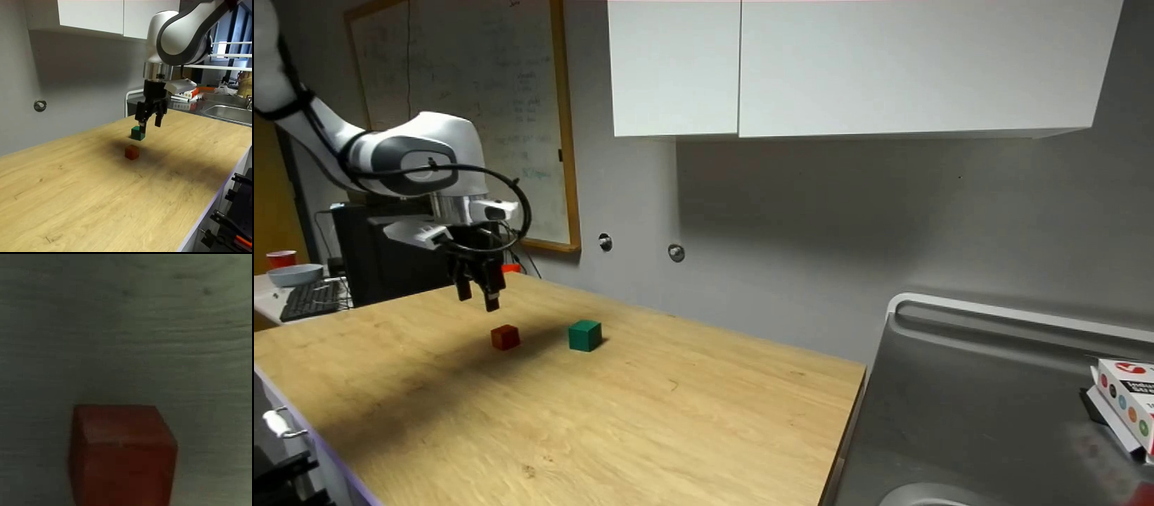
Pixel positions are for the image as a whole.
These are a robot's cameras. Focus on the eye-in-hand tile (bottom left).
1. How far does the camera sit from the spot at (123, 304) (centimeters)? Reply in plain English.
The scene depth at the spot at (123, 304) is 27.4 centimetres.
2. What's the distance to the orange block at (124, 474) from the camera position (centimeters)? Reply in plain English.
The distance from the camera to the orange block at (124, 474) is 26.1 centimetres.
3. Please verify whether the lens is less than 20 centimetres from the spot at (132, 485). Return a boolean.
False
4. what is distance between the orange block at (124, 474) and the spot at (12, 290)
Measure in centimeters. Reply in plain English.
The real-world distance between the orange block at (124, 474) and the spot at (12, 290) is approximately 9.3 centimetres.
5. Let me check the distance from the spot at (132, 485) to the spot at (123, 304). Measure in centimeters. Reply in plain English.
In the real scene, the spot at (132, 485) and the spot at (123, 304) are separated by 7.9 centimetres, point to point.
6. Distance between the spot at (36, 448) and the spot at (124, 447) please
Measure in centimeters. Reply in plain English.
The 3D distance between the spot at (36, 448) and the spot at (124, 447) comes to 5.6 centimetres.
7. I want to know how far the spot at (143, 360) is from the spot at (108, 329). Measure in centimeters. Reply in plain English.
The distance separating the spot at (143, 360) and the spot at (108, 329) is roughly 2.3 centimetres.
